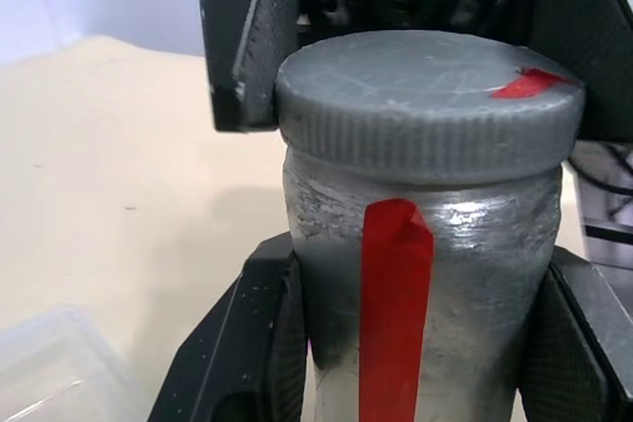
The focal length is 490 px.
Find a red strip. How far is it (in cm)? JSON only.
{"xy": [395, 237], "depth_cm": 6.3}
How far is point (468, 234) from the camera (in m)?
0.064
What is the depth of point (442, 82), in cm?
6.7
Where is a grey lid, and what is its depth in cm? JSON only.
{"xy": [393, 105], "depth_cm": 6.0}
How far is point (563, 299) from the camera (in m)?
0.071
